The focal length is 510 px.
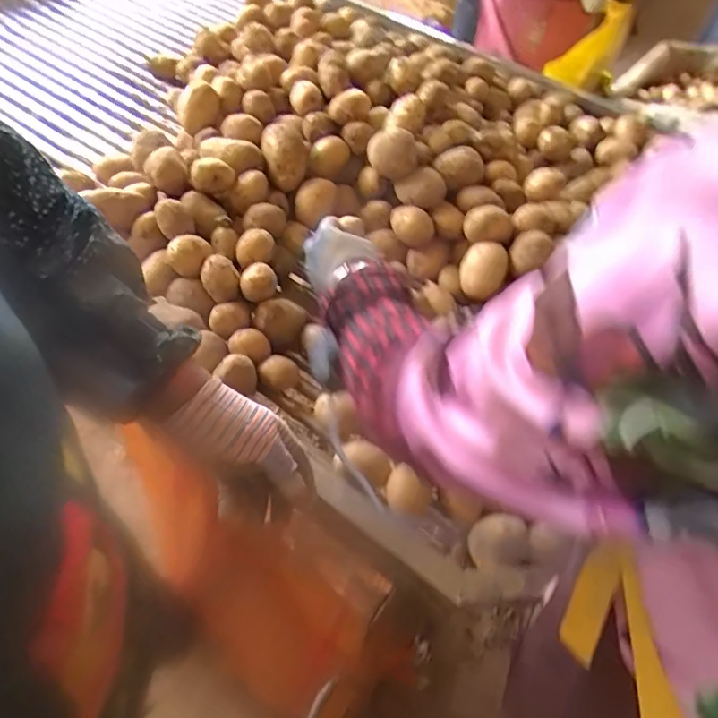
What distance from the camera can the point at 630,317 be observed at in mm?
176

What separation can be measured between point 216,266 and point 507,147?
19.70 inches

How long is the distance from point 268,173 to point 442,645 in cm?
106.4

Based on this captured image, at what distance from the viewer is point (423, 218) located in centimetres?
72.0

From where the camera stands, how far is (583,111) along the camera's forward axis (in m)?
1.041

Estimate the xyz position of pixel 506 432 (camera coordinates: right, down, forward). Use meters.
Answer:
(0.070, 0.035, 0.243)

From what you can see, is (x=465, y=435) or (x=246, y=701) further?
(x=246, y=701)

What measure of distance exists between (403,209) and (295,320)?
0.767 feet

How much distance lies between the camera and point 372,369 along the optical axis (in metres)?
0.388

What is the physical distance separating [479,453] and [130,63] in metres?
1.064

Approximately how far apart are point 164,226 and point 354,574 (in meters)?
0.617

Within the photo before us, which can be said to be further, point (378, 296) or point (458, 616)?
point (458, 616)

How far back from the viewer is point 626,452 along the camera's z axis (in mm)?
188

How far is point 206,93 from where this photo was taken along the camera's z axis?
2.529 ft

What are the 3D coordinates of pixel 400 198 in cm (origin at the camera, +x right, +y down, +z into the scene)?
(6.1, -23.5, 74.4)

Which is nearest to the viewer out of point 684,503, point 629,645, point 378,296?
point 684,503

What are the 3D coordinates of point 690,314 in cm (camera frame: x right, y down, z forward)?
(10.2, -1.4, 15.6)

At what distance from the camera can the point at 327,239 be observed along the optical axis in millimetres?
600

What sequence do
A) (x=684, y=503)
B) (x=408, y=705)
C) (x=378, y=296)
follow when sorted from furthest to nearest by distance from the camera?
(x=408, y=705) > (x=378, y=296) > (x=684, y=503)

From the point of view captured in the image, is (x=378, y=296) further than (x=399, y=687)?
No

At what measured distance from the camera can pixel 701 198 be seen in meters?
0.158

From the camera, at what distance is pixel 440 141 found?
0.780 metres

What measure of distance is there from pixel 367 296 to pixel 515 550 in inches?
11.05
